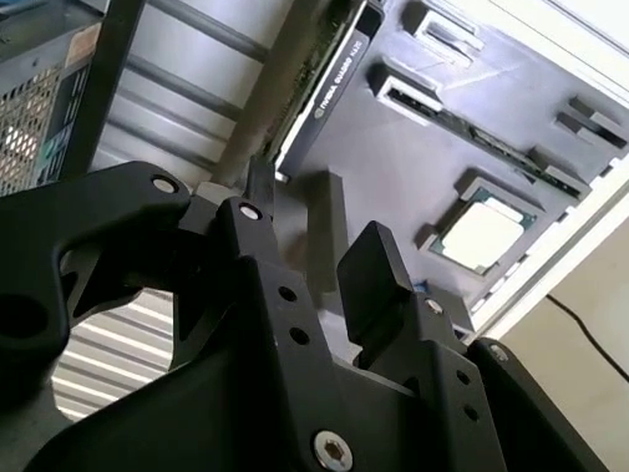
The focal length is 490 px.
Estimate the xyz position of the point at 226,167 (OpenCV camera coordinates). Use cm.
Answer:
(-5.6, -4.4, 31.2)

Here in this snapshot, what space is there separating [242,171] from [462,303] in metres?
0.18

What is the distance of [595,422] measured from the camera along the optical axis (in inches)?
72.32

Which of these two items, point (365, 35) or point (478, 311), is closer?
point (365, 35)

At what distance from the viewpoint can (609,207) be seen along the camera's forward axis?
33.8cm

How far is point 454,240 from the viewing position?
326 millimetres

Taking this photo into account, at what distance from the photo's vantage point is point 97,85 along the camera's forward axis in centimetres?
26.6

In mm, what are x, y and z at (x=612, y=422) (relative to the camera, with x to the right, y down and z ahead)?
(1092, 686, 1841)

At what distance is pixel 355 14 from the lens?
0.654 ft

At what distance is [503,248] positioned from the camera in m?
0.33

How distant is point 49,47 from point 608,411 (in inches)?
83.07

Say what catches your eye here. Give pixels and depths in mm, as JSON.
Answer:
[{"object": "gpu", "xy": [323, 70], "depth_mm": 208}]

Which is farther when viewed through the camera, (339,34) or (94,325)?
(94,325)

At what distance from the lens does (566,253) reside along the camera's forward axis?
1.174 ft

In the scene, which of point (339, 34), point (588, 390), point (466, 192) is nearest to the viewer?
point (339, 34)

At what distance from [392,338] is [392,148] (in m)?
0.20

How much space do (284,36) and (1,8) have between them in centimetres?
15.4

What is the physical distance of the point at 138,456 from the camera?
57 millimetres
